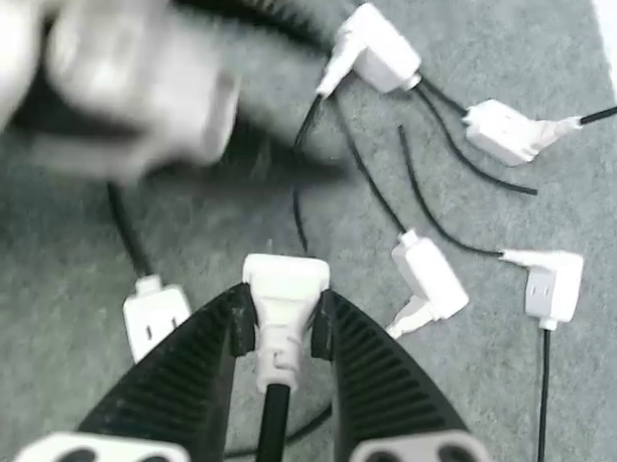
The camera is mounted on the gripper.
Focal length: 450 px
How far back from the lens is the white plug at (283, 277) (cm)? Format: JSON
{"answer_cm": 13}
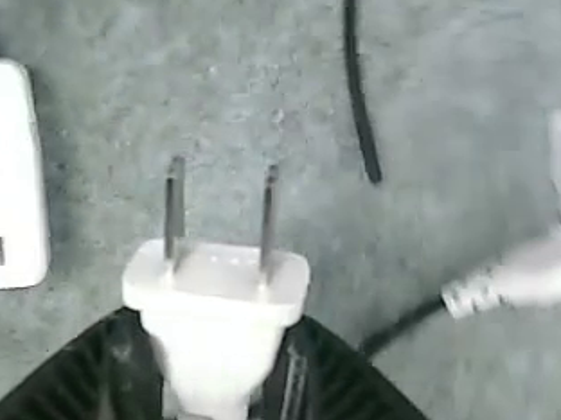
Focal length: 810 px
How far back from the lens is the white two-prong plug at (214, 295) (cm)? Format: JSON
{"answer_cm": 13}
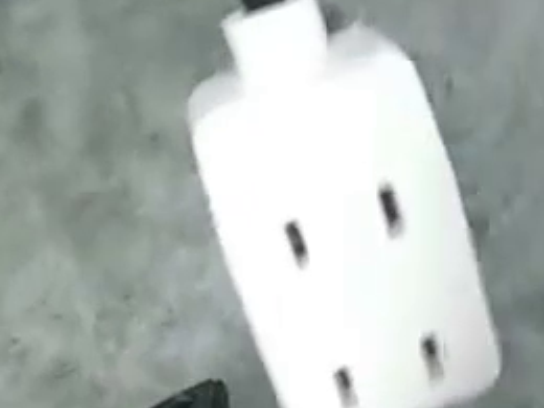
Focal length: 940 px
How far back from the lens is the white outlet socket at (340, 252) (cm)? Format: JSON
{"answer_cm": 12}
